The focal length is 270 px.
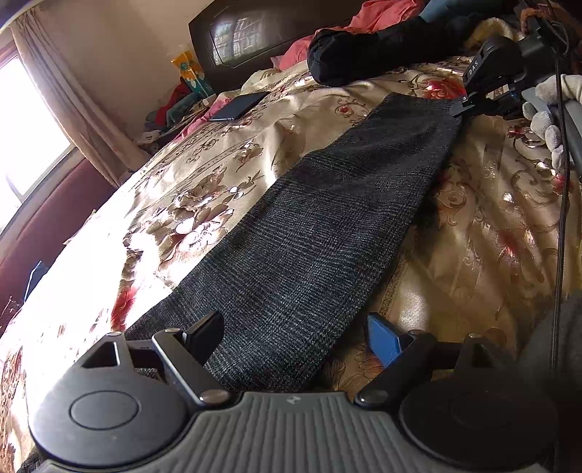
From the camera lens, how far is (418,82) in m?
0.39

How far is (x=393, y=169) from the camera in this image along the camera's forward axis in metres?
0.24

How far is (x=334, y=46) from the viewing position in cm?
43.6

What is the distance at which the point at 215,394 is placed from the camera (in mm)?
63

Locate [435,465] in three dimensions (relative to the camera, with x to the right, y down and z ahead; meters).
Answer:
(0.028, 0.041, 0.036)

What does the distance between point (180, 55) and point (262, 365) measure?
1.90 metres

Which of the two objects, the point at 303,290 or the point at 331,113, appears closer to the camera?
the point at 303,290

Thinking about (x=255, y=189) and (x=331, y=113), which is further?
(x=331, y=113)

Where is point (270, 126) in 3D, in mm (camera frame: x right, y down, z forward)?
(-39, -220, 432)

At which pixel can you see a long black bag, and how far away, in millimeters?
[363, 50], 436 millimeters

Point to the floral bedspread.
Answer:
(181, 189)

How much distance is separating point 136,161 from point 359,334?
209.1cm

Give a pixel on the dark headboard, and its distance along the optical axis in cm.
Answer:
[254,32], 95.4 cm

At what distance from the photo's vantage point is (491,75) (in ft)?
0.55

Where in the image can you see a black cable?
[564,203]

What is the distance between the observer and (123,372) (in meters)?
0.06

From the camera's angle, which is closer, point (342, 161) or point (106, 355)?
point (106, 355)

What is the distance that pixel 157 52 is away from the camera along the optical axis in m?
1.45

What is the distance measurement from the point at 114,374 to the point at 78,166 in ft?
7.25

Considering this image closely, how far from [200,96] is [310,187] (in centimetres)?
169.2

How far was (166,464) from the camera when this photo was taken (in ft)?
0.12
